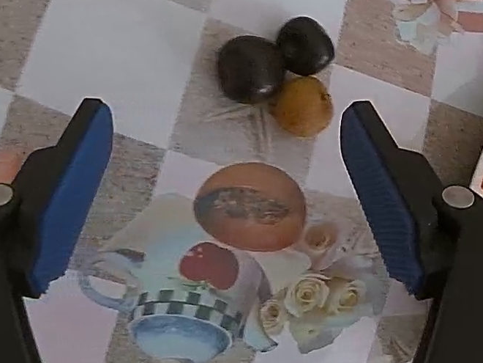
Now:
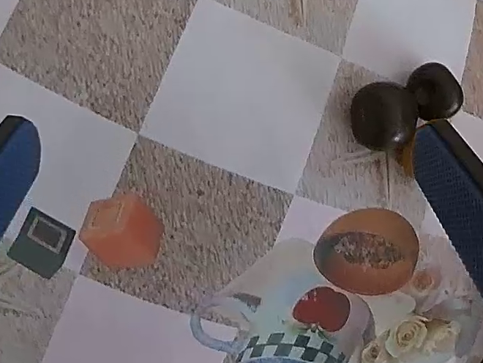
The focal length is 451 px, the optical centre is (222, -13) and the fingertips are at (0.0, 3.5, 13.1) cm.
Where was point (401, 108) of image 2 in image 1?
[267, 62]
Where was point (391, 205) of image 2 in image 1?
[270, 160]
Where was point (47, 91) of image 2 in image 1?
out of view
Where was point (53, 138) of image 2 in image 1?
out of view
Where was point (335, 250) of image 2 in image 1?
[215, 205]
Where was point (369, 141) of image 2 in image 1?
[238, 96]
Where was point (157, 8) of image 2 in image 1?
out of view
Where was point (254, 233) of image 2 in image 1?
[130, 188]
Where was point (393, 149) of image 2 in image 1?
[266, 103]
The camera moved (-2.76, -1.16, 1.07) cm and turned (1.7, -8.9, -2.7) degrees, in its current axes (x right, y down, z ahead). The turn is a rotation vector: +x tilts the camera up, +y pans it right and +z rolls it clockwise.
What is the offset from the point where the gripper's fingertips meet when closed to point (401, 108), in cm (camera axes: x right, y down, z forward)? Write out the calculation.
Match in image 1: (267, 62)
Lens distortion: too large to triangulate
Depth by eye ≈ 16.2 cm
Right of the camera ≈ 7.0 cm
Down from the camera ≈ 4.7 cm
From the fingertips = (right, down, depth) - fingertips = (7.0, 4.7, 16.2) - (0.0, 3.5, 13.1) = (7.0, 1.2, 3.1) cm
Would the fingertips close on that exact spot? no
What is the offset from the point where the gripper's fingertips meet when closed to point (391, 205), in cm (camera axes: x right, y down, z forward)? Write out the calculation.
Match in image 1: (270, 160)
Lens distortion: too large to triangulate
Depth by eye ≈ 17.0 cm
Right of the camera ≈ 7.4 cm
Down from the camera ≈ 9.5 cm
From the fingertips = (right, down, depth) - fingertips = (7.4, 9.5, 17.0) - (0.0, 3.5, 13.1) = (7.4, 6.0, 3.9) cm
Would the fingertips close on that exact spot? no
